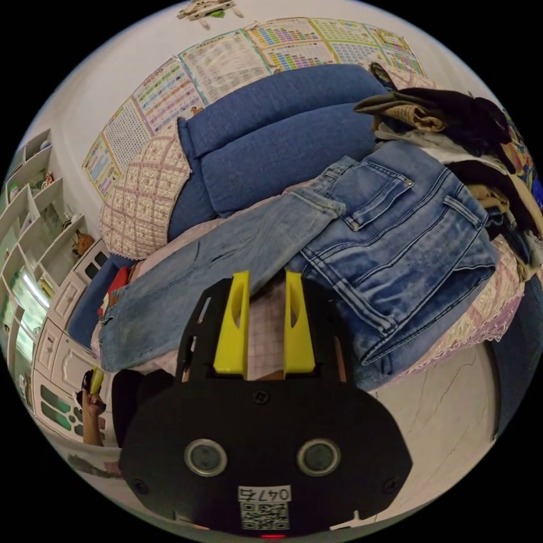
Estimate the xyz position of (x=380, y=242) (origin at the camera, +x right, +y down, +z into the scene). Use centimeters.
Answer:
(14.4, -4.7, 18.5)

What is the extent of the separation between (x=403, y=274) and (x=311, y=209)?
0.165 meters

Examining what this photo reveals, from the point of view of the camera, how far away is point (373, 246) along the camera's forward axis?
0.189 metres

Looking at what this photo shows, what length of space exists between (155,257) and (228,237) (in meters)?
0.562

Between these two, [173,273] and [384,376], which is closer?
[384,376]

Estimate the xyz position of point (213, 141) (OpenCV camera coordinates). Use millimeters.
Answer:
(-272, -607, 530)

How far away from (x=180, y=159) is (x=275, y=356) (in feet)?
2.901

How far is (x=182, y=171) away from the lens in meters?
0.582

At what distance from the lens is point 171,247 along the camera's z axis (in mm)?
726

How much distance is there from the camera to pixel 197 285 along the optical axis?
42.7 centimetres

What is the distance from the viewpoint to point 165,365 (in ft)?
0.982

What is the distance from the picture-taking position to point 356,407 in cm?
4.1

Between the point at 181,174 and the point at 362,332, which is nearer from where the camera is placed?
the point at 362,332

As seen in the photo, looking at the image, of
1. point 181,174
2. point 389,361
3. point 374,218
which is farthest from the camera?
point 181,174

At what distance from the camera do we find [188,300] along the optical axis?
40.0cm

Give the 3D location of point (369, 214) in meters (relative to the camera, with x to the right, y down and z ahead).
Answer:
(0.154, -0.103, 0.221)

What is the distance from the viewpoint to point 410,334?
108 millimetres

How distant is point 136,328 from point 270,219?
22.28 inches

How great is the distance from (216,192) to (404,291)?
73.6 cm

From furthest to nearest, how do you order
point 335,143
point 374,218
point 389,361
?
point 335,143
point 374,218
point 389,361

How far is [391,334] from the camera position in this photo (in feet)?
0.353

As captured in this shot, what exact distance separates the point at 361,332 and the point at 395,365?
5.0 cm

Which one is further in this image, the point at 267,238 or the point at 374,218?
the point at 267,238
